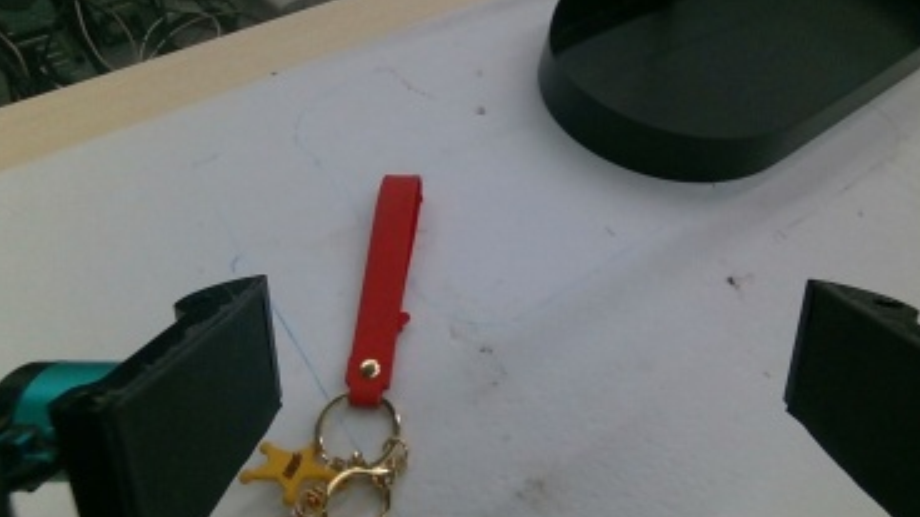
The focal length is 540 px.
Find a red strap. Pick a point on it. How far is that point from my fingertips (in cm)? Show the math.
Where the fingertips would meet: pixel (524, 305), depth ≈ 11.4 cm
Red strap: pixel (378, 318), depth ≈ 21.1 cm
Forward = object depth − fingertip depth = 21.1 − 11.4 = 9.7 cm
Right of the fingertips ≈ -4.8 cm
Down from the fingertips ≈ 1.1 cm
Distance = √(forward² + right² + down²) = √(9.7² + (-4.8)² + 1.1²) = 10.9 cm
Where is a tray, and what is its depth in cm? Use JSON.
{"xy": [708, 63], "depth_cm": 32.7}
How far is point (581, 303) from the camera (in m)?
0.229
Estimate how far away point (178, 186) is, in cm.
25.9
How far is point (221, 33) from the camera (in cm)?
138.5
